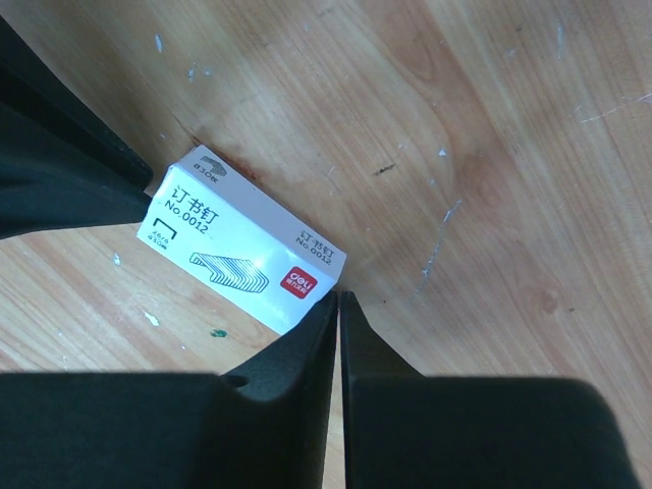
(1) Distance of the surface at (73, 46) from the lens? Reply in plain English.
Solution: The camera sees the surface at (73, 46) at a depth of 12.4 cm.
(2) Work out how far the surface at (513, 468) is from the camera's viewpoint. Reply in plain English.
Solution: The camera sees the surface at (513, 468) at a depth of 2.9 cm.
(3) The surface at (513, 468) from the surface at (73, 46), distance? Reply in plain English.
Solution: The surface at (513, 468) and the surface at (73, 46) are 14.3 cm apart.
(4) Checking: how far is the surface at (263, 178) from my camera right now? Reply in plain English.
Solution: The surface at (263, 178) appears at a camera distance of 13.4 cm.
(5) From where this photo was taken, how far away is the surface at (343, 139)? Reply in plain English.
Solution: In this image, the depth of the surface at (343, 139) is roughly 12.5 cm.
(6) Can you tell how far the surface at (64, 220) is from the camera? Reply in plain English.
Solution: By my estimate, the surface at (64, 220) is 11.9 cm from the camera.
(7) The surface at (500, 226) is how far from the camera? Reply in plain English.
Solution: Along the camera's viewing axis, the surface at (500, 226) is 13.1 cm out.
(8) If I'm looking through this camera, how far away is the surface at (479, 196)? Reply in plain English.
Solution: The depth of the surface at (479, 196) is 12.7 cm.
